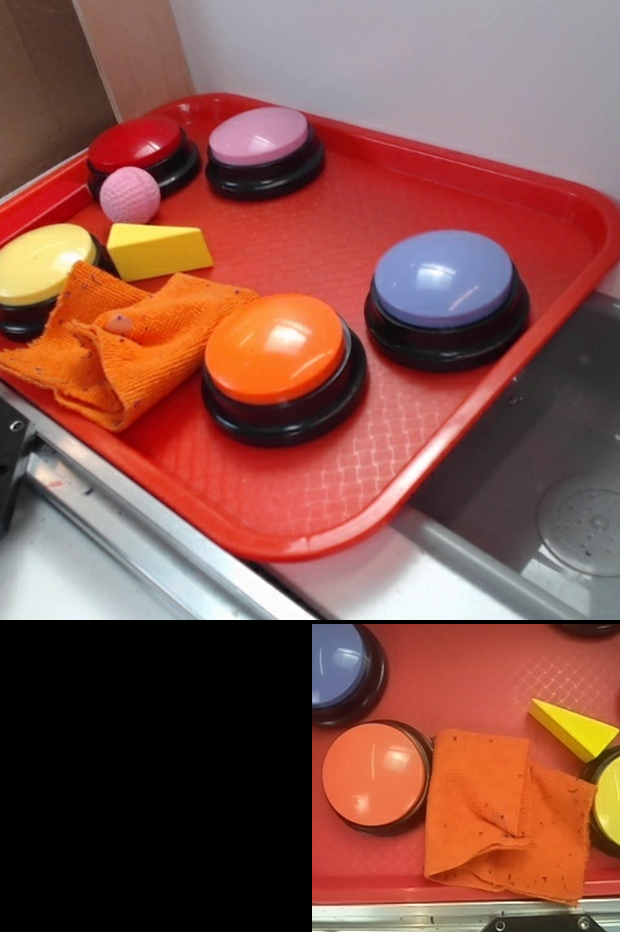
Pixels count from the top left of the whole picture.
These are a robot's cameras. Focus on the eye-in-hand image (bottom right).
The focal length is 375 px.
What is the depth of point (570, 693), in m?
0.273
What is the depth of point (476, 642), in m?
0.272
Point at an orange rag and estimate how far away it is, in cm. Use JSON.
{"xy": [508, 818], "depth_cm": 24.4}
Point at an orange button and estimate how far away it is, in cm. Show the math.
Location: (374, 775)
Opposite edges: (366, 831), (384, 720)
Apparent span = sqrt((384 - 366)**2 + (831 - 720)**2) = 112 px
Physical span ~ 7.3 cm
Depth = focal length * physical span / apparent span = 375 * 7.3 / 112 = 24.4 cm
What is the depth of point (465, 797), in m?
0.248
